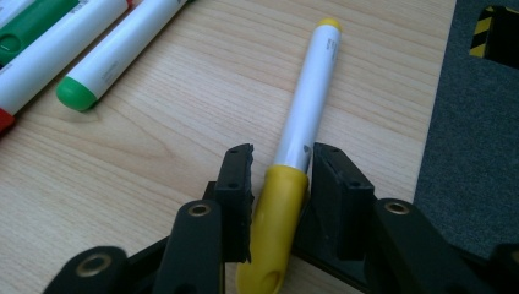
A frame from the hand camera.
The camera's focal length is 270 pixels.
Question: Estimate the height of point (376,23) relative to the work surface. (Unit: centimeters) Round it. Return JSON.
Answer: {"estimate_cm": 0}

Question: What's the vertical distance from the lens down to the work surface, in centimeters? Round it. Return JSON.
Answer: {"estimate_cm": 11}

